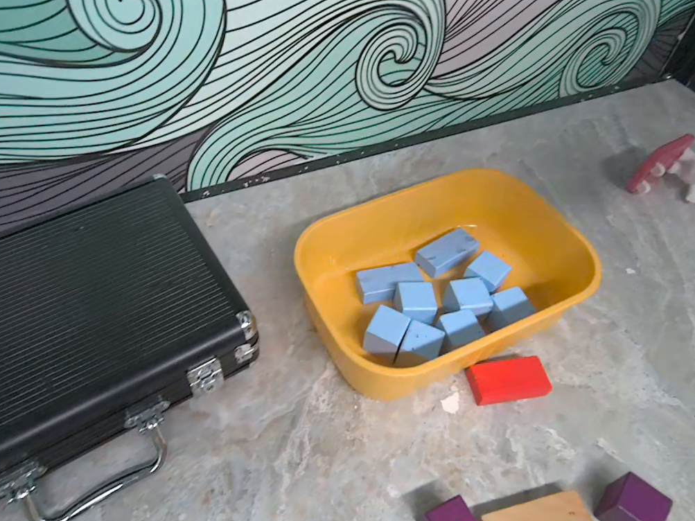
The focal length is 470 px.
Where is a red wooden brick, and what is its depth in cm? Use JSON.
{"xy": [505, 381], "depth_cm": 38.7}
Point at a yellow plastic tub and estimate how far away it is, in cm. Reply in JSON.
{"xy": [376, 233], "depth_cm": 46.8}
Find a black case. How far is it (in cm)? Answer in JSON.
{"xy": [30, 343], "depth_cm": 35.4}
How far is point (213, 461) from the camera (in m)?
0.37
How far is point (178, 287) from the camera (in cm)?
38.4
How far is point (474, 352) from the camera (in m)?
0.36
